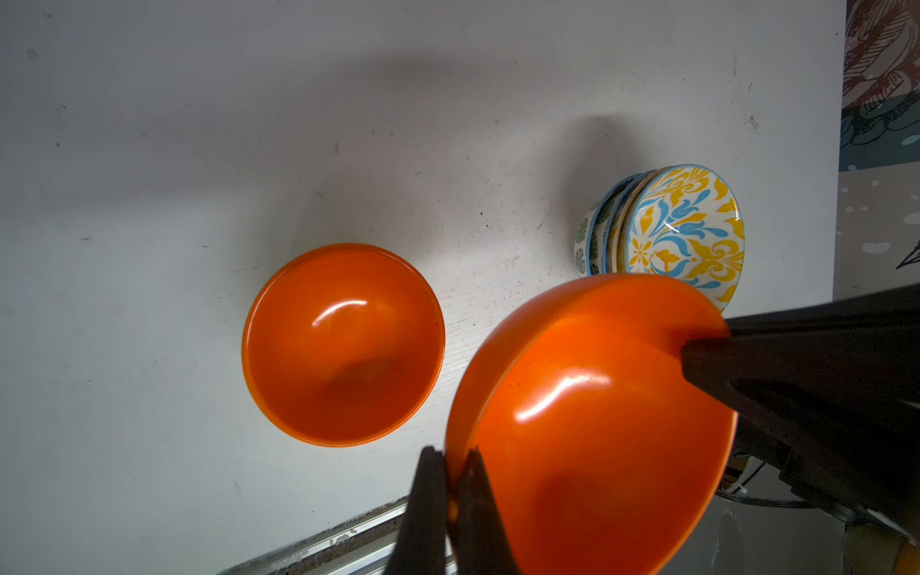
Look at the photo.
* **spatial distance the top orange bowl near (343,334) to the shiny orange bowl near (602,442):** 18 cm.
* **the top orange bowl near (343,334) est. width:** 11 cm.
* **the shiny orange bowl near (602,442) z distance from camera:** 14 cm.
